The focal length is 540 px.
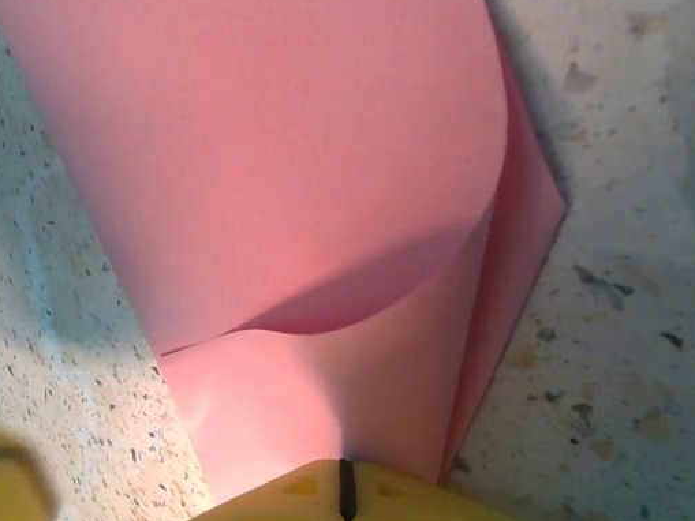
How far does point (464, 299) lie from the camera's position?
0.07 m

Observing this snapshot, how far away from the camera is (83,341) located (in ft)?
0.47

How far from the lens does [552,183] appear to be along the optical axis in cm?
6.1

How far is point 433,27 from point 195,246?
2.38 inches

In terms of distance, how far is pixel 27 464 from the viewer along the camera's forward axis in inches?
3.27

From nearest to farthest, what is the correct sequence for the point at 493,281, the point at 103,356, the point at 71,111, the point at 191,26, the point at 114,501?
1. the point at 493,281
2. the point at 191,26
3. the point at 71,111
4. the point at 103,356
5. the point at 114,501

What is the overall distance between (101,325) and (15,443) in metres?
0.05

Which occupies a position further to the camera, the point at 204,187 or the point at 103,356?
the point at 103,356

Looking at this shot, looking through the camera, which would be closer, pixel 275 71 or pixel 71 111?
pixel 275 71

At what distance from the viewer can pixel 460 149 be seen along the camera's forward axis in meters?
0.07

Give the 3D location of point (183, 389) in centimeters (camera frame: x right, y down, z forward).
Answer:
(-3.7, 2.9, 11.8)

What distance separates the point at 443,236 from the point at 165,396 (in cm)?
8.4

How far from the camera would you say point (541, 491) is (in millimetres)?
71

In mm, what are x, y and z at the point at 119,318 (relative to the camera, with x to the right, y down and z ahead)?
(-55, 14, 127)

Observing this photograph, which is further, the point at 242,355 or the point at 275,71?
the point at 242,355

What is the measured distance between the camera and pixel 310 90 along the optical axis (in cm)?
7.8

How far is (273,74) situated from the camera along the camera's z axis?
8.1 cm

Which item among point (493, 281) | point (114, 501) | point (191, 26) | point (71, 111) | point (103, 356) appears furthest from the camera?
point (114, 501)

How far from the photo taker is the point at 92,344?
139 millimetres

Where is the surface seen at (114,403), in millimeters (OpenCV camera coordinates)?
(-63, 38, 140)

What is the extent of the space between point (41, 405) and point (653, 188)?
186 mm

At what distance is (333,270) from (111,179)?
6.1 centimetres

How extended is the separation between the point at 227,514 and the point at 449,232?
0.05 meters
